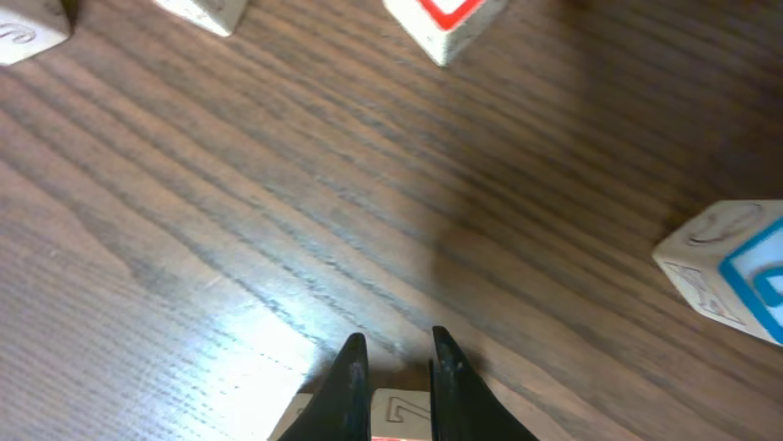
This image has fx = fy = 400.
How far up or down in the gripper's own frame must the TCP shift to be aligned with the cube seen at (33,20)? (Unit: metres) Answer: up by 0.077
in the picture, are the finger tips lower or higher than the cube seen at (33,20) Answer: lower
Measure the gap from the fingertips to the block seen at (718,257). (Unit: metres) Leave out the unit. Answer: 0.095
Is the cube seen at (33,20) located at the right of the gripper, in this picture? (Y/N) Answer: N
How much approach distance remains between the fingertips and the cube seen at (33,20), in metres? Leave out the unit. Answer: 0.076
